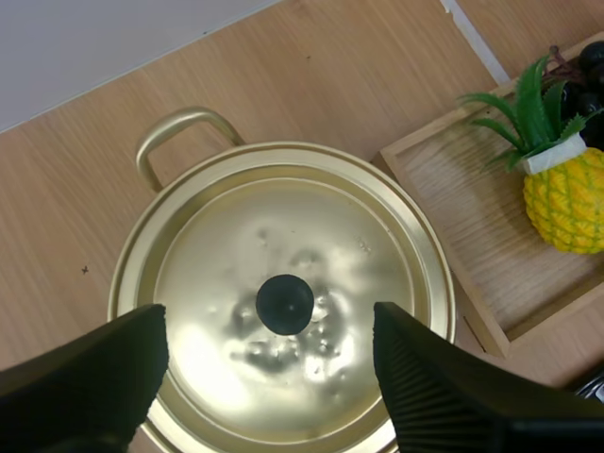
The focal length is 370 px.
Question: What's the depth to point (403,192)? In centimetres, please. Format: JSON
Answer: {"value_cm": 19.7}

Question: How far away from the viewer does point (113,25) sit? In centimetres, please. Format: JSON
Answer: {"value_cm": 27.2}

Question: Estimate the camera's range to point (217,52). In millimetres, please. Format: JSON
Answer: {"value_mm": 281}

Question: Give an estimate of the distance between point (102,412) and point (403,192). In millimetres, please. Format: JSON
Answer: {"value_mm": 163}

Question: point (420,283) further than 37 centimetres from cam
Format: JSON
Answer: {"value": false}

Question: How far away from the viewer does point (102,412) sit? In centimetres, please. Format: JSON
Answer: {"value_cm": 8.0}

